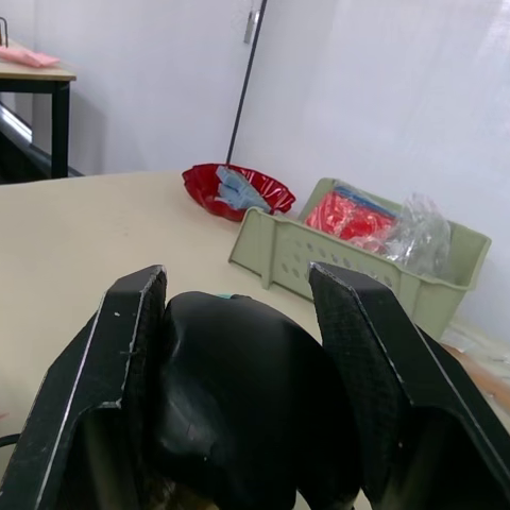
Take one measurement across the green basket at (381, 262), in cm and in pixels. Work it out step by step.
Real span ≈ 28.8 cm
Endpoints: (247, 214), (465, 293)
Apparent span = sqrt((465 - 247)^2 + (293 - 214)^2) = 232 px
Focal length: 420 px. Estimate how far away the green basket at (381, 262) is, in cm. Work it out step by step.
Distance from the camera = focal length * real span / apparent span = 420 * 28.8 / 232 = 52.1 cm
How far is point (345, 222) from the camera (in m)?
0.672
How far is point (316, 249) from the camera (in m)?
0.550
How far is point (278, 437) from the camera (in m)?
0.065
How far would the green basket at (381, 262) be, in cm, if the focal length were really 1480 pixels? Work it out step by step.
Distance from the camera = focal length * real span / apparent span = 1480 * 28.8 / 232 = 183.7 cm
